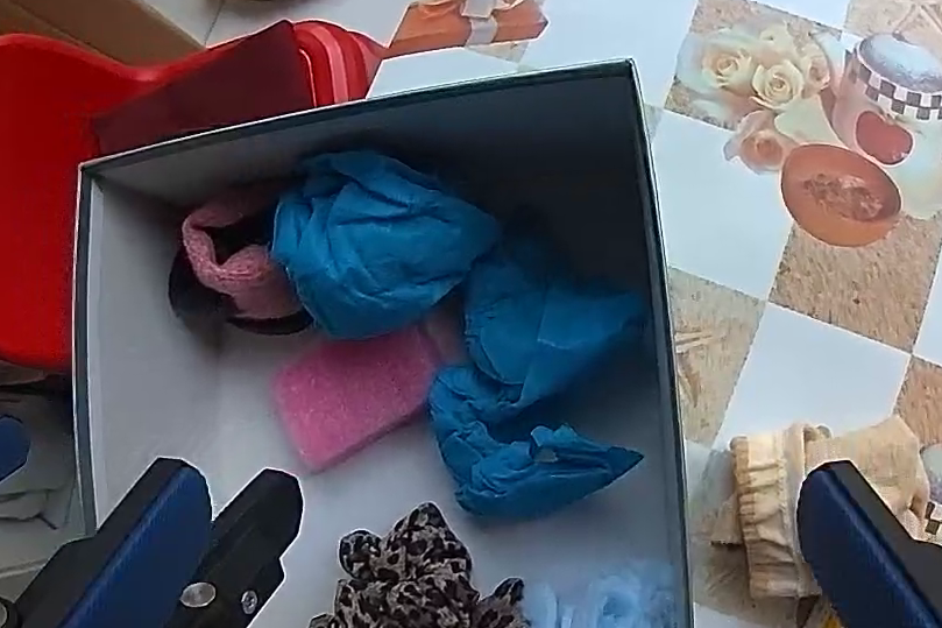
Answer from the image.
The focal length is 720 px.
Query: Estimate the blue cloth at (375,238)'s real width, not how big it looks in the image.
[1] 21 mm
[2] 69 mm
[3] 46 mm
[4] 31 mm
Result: 2
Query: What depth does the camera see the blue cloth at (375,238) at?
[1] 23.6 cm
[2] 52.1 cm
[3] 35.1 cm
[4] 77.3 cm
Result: 1
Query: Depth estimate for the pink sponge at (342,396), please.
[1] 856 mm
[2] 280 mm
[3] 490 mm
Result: 2
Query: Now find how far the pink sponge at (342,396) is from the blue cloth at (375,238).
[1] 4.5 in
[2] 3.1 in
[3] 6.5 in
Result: 2
